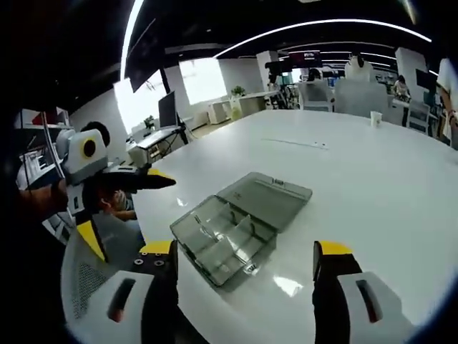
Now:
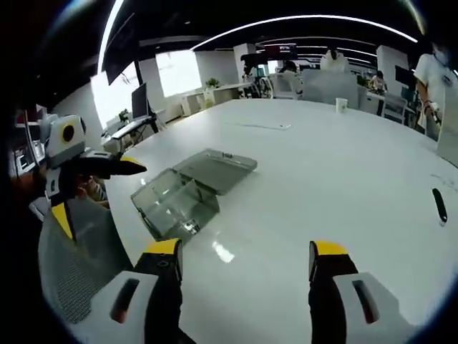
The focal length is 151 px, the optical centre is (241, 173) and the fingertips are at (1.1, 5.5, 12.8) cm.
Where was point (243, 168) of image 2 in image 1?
[297, 197]
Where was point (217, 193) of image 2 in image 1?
[277, 232]
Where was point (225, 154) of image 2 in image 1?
[275, 180]
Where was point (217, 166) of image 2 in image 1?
[267, 194]
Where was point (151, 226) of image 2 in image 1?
[197, 263]
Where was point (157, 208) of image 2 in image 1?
[202, 241]
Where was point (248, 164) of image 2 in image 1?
[303, 194]
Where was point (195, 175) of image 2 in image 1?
[244, 204]
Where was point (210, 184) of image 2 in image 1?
[265, 218]
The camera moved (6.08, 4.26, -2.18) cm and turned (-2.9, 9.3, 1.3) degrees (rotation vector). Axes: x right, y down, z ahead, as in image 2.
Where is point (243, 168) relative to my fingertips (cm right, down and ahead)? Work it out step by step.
Same point in image 1: (297, 197)
Lens distortion: too large to triangulate
Depth ≈ 31.3 cm
Right of the camera ≈ 0.5 cm
Down from the camera ≈ -1.2 cm
From the fingertips = (right, down, depth) - fingertips = (0.5, -1.2, 31.3) - (1.1, 5.5, 12.8) = (-0.6, -6.7, 18.5) cm
If I closed now, would that point be between the fingertips? no
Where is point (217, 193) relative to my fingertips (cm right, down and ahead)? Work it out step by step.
Same point in image 1: (277, 232)
Lens distortion: too large to triangulate
Depth ≈ 24.2 cm
Right of the camera = (x - centre x) · depth / focal length = (217 - 241) · 24.2 / 151 = -3.8 cm
Down from the camera = (y - centre y) · depth / focal length = (193 - 173) · 24.2 / 151 = 3.2 cm
From the fingertips = (right, down, depth) - fingertips = (-3.8, 3.2, 24.2) - (1.1, 5.5, 12.8) = (-4.9, -2.3, 11.4) cm
If I closed now, would that point be between the fingertips? no
